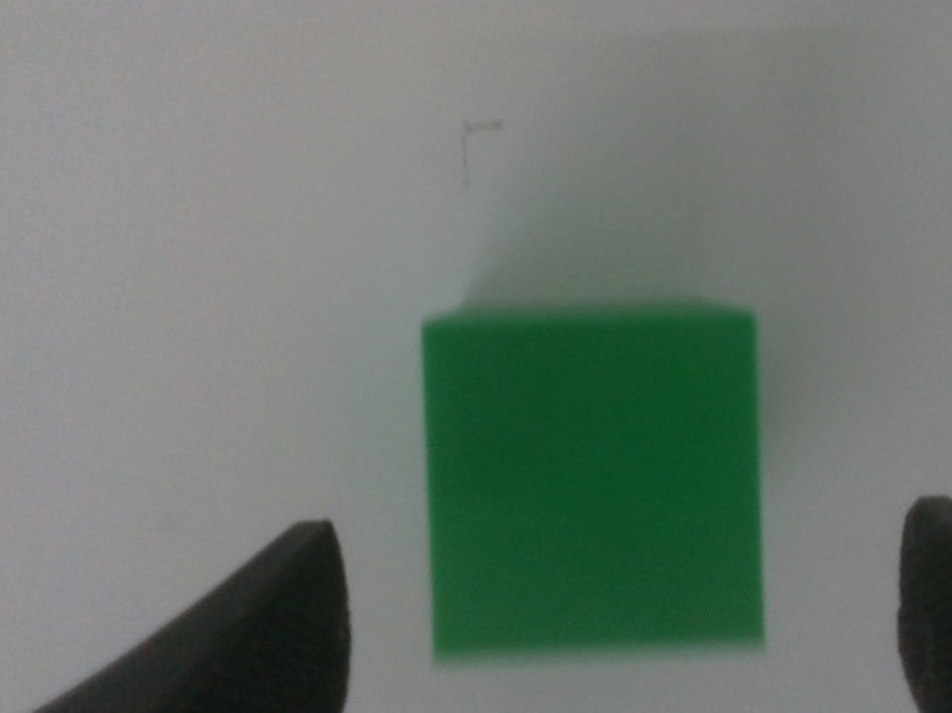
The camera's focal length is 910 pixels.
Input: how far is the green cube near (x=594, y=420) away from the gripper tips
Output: approx 3.3 centimetres
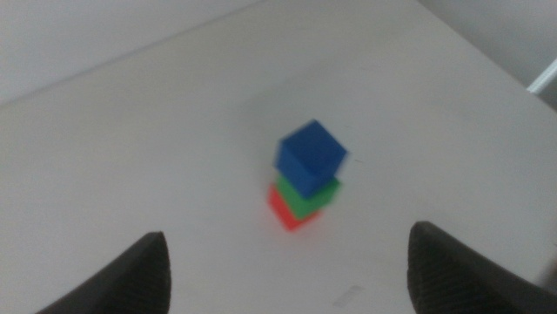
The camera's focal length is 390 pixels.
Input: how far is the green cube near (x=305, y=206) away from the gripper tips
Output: approx 31.3 centimetres
